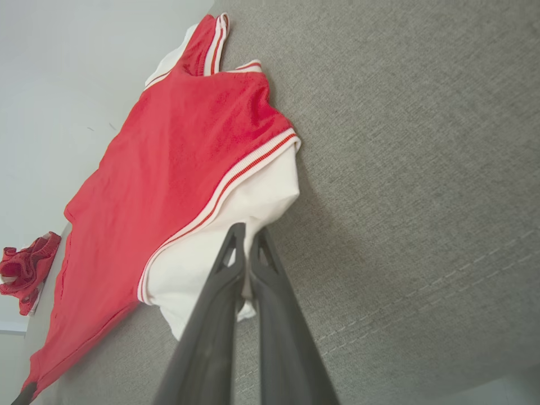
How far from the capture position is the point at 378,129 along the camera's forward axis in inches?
5.70

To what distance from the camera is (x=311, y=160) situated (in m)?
0.165

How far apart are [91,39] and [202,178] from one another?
20.43 inches

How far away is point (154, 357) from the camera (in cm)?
19.9

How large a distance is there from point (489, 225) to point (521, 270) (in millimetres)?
19

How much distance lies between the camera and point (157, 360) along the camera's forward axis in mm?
196

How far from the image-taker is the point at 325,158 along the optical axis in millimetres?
159

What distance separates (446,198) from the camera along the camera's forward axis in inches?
4.72

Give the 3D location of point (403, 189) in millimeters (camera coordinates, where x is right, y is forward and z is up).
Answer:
(61, 131, 6)

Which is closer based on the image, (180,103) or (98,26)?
(180,103)

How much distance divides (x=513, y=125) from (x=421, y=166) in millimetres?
35

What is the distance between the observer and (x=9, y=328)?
1.088 metres

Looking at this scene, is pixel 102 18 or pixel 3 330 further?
pixel 3 330

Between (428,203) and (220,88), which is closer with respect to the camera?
(428,203)

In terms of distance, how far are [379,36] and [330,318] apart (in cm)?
15.3

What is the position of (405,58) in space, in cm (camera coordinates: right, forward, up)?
(6.8, 14.6, 7.2)

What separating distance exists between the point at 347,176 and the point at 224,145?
0.090 meters

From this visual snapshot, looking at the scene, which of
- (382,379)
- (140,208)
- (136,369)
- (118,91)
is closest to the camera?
(382,379)

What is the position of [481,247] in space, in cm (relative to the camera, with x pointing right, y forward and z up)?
(8.1, 10.8, -1.7)

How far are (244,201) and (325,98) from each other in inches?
3.04

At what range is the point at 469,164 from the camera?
118mm

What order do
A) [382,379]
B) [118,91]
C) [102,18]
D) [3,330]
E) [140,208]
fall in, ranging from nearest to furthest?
[382,379] < [140,208] < [102,18] < [118,91] < [3,330]

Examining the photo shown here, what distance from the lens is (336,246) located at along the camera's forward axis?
142 mm
